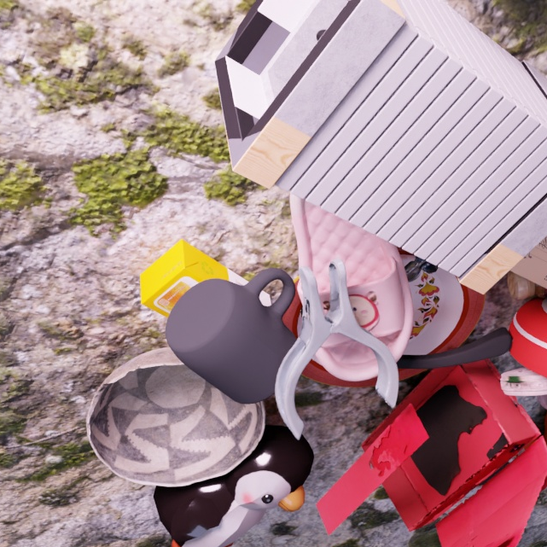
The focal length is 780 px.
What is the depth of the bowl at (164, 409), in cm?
82.1
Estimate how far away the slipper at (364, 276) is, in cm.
72.6
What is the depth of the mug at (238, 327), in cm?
70.9
